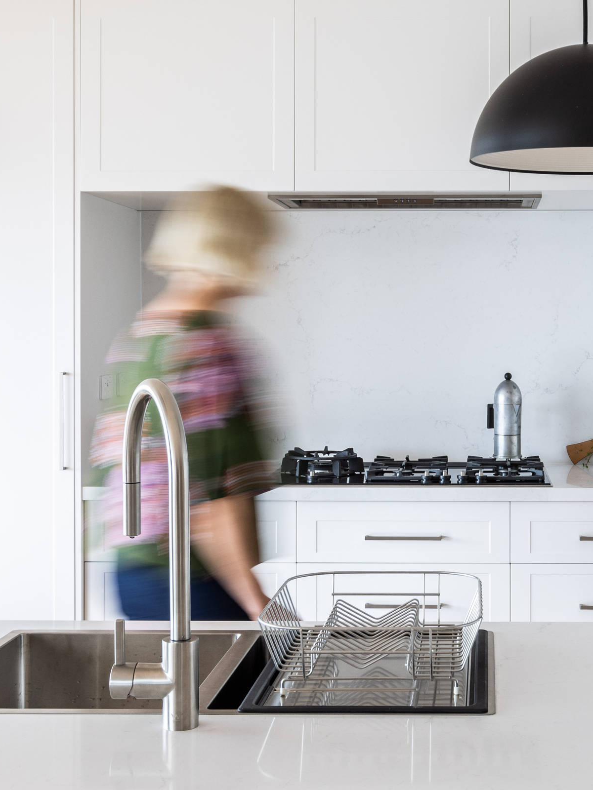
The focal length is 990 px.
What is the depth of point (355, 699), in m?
1.227
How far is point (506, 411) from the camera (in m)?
3.254
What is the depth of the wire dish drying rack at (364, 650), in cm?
138.5
